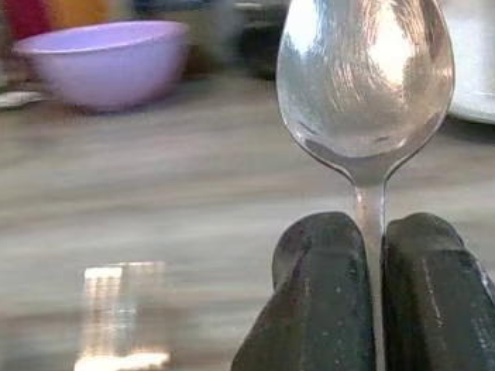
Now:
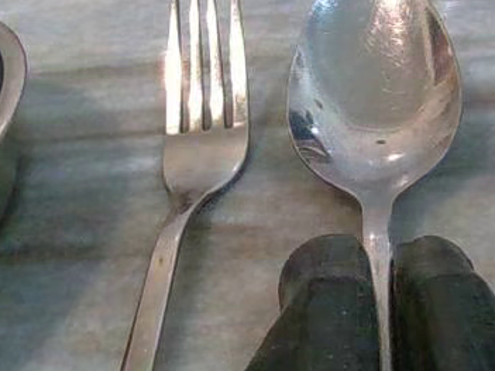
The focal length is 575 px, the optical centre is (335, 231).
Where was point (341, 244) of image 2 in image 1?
on the gripper
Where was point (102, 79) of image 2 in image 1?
[44, 324]
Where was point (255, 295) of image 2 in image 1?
out of view
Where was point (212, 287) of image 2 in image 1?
out of view
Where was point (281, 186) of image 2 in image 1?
out of view
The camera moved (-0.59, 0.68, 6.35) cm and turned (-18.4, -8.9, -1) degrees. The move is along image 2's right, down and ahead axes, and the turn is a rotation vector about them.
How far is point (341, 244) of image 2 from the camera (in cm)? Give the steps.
Same point in image 1: it moves with the camera, so can't triangulate
Depth by eye ≈ 10.4 cm
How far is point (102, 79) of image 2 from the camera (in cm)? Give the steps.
Same point in image 1: (44, 324)
Lens distortion: small
Without the rotation = (44, 324) rotated by (18.4, 8.9, 1) degrees = (149, 133)
Shift in y = 133 − 79 = 54 px
Pixels from centre = 133 − 231 = -98 px
Depth = (focal length × move down − pixels from centre × move ahead) / shift = (575 × 0.68 − (-98) × 6.35) / 54 = (391 − (-622.3)) / 54 = 1013.3 / 54 = 18.8 cm
